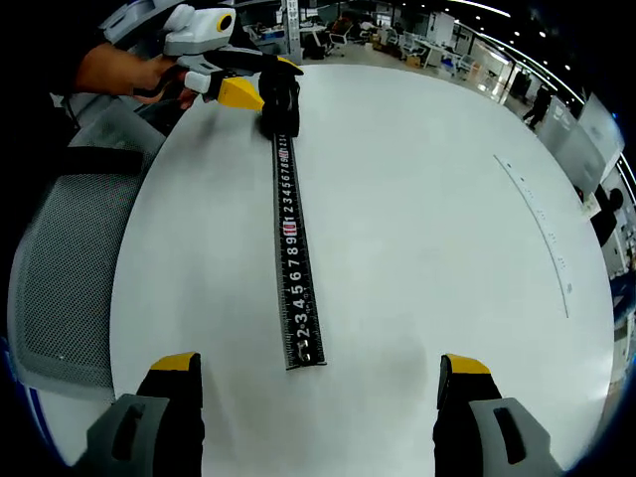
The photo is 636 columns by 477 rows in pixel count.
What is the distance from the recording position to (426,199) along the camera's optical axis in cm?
18.9

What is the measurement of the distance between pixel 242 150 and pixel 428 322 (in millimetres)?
265

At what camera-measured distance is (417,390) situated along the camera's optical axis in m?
0.120

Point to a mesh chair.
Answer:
(60,288)

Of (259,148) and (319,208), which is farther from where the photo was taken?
(259,148)

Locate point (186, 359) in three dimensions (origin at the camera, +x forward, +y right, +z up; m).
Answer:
(0.086, -0.073, -0.058)

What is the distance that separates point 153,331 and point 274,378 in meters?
0.120

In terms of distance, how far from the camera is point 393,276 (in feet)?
0.515

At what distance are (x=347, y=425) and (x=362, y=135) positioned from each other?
0.968 feet

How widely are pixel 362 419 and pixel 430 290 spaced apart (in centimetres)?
11.3

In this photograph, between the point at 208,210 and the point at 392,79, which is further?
the point at 392,79

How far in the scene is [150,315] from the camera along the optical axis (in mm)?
141

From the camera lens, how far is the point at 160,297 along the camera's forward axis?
148 mm

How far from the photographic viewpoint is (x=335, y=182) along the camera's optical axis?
196mm

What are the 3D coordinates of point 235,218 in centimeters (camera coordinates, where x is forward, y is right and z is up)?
(18.1, -8.0, 3.2)

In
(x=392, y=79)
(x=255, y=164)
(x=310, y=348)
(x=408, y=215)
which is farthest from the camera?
(x=392, y=79)

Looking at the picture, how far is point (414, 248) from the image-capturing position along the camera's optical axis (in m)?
0.167

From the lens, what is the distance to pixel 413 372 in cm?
12.6
